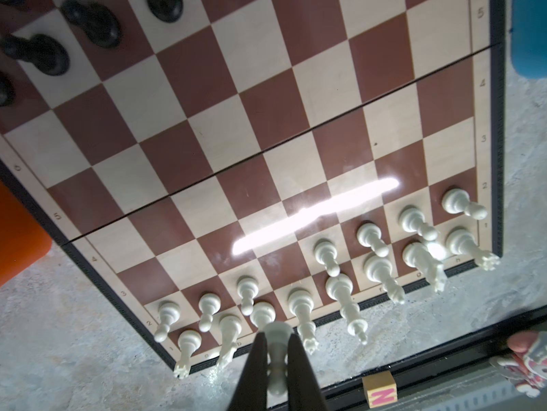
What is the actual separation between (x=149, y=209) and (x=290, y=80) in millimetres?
109

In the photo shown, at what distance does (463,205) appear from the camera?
147 millimetres

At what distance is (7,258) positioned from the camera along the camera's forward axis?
0.132 m

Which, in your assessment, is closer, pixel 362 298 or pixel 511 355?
pixel 362 298

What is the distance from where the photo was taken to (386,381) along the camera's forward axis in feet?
0.755

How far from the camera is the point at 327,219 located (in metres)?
0.156

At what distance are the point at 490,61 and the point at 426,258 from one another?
11.2 cm

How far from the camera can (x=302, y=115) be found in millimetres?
132

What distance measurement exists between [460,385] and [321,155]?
0.297 meters

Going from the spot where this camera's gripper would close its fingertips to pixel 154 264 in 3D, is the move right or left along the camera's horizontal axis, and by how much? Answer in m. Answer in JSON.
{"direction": "left", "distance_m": 0.081}

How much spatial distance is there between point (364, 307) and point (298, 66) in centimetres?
17.1

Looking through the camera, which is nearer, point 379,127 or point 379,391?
point 379,127

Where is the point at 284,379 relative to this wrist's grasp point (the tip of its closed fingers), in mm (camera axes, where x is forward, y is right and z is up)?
(-12, 4, -5)

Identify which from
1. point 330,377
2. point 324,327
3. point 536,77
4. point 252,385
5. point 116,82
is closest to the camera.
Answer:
point 252,385

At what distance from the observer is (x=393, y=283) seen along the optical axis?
15.0 centimetres

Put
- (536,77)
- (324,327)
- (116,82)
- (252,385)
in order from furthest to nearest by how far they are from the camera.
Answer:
(324,327) → (536,77) → (116,82) → (252,385)

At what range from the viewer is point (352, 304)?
5.91 inches

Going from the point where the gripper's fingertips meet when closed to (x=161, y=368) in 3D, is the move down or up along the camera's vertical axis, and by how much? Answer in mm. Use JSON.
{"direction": "down", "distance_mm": 92}

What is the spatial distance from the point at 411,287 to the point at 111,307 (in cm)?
24.4

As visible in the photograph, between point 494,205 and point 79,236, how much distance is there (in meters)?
0.280

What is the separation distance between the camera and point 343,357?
0.230m

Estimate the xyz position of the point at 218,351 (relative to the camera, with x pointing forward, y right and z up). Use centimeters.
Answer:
(19.4, -4.7, -11.6)

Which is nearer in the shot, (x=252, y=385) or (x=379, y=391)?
(x=252, y=385)

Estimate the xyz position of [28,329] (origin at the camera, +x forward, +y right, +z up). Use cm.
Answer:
(18.9, -20.4, -9.6)

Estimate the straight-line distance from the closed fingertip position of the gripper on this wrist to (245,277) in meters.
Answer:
0.078

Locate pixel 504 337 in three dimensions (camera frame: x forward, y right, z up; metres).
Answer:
(0.234, 0.239, -0.128)

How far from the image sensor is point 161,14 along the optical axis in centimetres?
10.6
